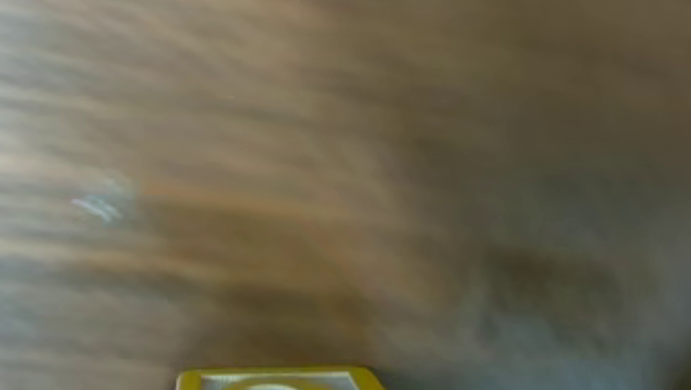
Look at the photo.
**Question:** Tell me the distance between the surface at (29,99) and the surface at (224,44).
**Answer:** 0.026 metres.

**Question:** What distance separates the surface at (564,136) from the camera?
**Answer:** 0.102 metres.

**Question:** the depth at the surface at (224,44)?
**Answer:** 0.088 metres.

**Question:** Need depth of the surface at (208,136) from the camera.
**Answer:** 0.091 metres.

